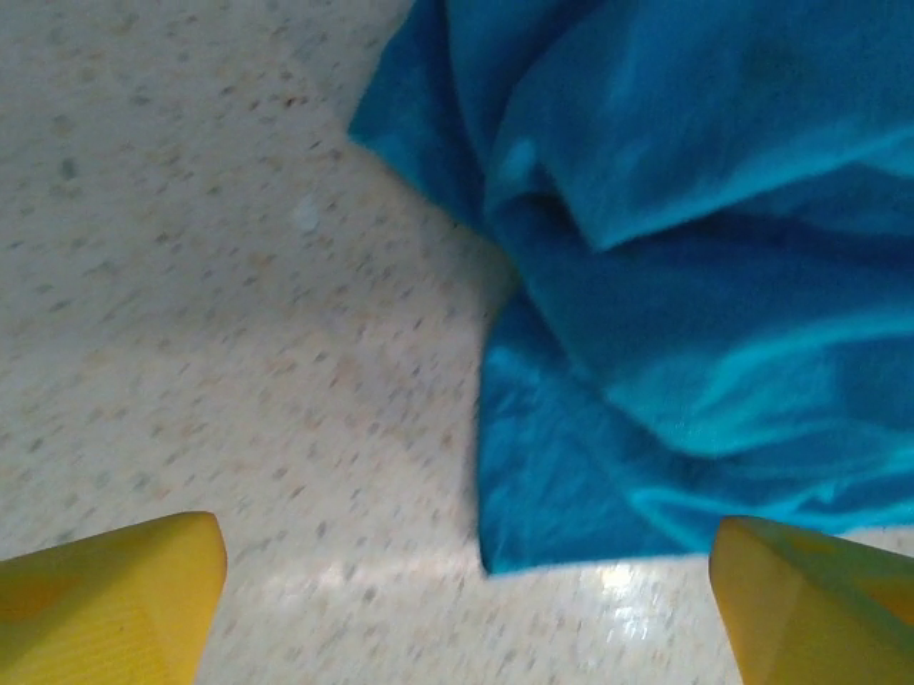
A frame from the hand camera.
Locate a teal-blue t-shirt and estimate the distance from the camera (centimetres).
(686, 286), 12.2 cm
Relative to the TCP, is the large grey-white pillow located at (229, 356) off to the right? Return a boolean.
I don't see the large grey-white pillow anywhere in the frame.
